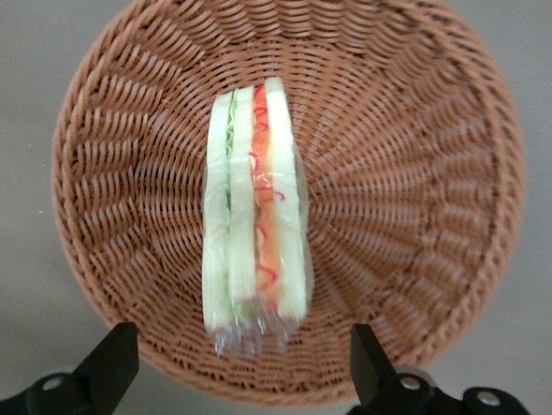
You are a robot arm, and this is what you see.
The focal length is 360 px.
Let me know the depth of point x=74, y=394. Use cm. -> Roughly 10.1 cm.
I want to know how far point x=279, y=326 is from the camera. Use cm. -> Roughly 16.7 cm.
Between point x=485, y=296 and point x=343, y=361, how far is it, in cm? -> About 10.8 cm apart.
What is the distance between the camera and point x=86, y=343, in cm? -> It's 31.8 cm away.
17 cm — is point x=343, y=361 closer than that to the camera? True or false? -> false
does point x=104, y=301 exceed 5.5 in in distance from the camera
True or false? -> true
